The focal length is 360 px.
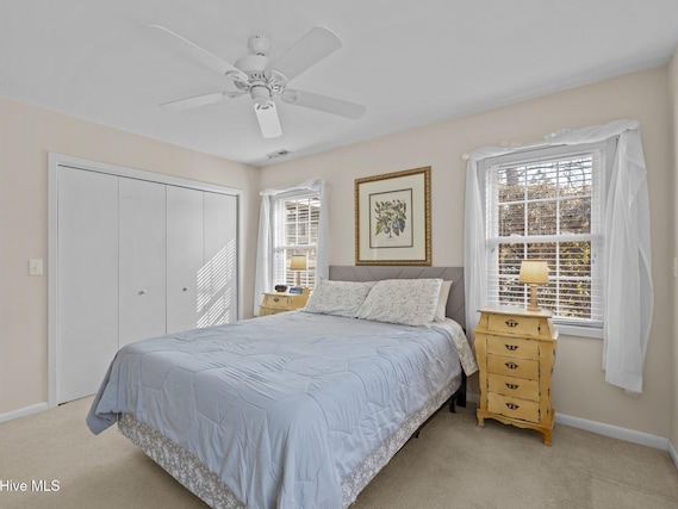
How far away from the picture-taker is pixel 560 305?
278cm

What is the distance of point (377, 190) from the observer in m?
3.73

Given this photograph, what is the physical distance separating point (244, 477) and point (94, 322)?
109 inches

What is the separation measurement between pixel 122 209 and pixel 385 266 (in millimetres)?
2695

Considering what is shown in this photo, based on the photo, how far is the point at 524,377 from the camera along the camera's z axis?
98.5 inches

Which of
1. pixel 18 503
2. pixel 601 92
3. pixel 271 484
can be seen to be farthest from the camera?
pixel 601 92

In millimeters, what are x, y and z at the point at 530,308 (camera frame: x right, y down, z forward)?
(1396, 391, 2639)

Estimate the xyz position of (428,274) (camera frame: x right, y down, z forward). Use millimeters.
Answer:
(836, 190, 3380)

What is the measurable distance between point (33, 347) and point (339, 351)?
8.73 feet

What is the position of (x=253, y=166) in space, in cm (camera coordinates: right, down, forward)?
(-117, -120, 487)

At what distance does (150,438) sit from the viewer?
1986 mm

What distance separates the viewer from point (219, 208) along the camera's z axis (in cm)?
445

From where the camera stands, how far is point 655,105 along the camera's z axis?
241 centimetres

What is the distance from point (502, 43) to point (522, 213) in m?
1.33

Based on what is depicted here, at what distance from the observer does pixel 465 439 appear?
249cm

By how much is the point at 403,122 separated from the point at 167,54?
6.67 ft

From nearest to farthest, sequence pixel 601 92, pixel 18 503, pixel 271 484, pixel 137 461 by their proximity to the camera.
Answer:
pixel 271 484, pixel 18 503, pixel 137 461, pixel 601 92

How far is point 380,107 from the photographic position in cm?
302

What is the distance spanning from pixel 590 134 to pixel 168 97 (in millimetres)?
3114

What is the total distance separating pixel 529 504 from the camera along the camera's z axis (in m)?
1.84

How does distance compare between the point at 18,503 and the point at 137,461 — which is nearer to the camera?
the point at 18,503

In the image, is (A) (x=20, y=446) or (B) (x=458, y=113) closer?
(A) (x=20, y=446)

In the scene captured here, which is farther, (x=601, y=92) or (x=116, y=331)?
(x=116, y=331)
